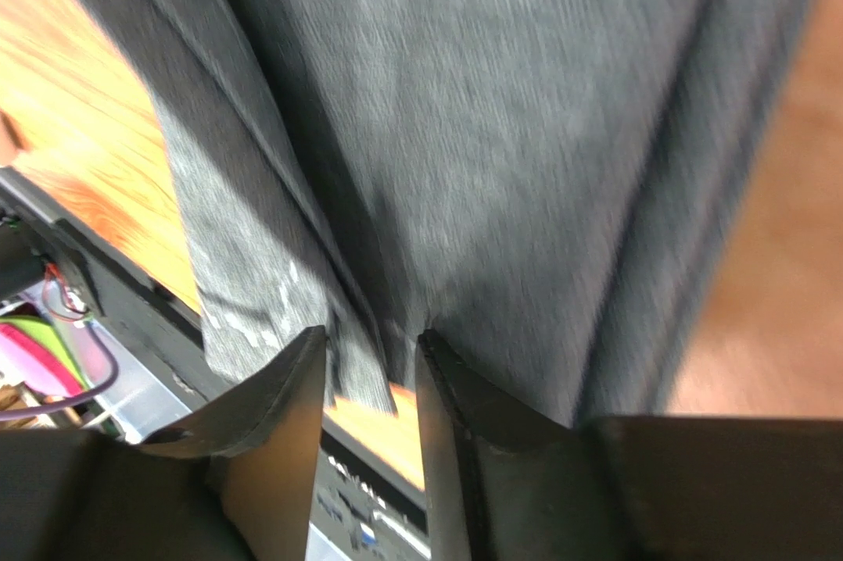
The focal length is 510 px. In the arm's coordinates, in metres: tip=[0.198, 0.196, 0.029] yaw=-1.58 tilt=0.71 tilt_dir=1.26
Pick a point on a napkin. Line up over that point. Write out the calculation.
Napkin: at (463, 151)
Where the gripper would land: (393, 313)
Gap right in the picture ≈ 0.017 m
Gap up in the picture ≈ 0.059 m
Picture right, in the arm's axes = (cos(yaw), sin(yaw)) = (cos(-1.58), sin(-1.58)) = (-0.009, -1.000)
Picture up, in the arm's axes = (-sin(yaw), cos(yaw)) = (1.000, -0.009)
Move = gap right × picture right + gap up × picture up = 0.017 × (-0.009, -1.000) + 0.059 × (1.000, -0.009) = (0.059, -0.018) m
Target = tip + move = (0.198, 0.196) + (0.059, -0.018) = (0.257, 0.178) m
Length of the move = √(0.059² + (-0.018)²) = 0.062 m
Lined up before the move (within 0.02 m)? 0.062 ≥ 0.02, so no
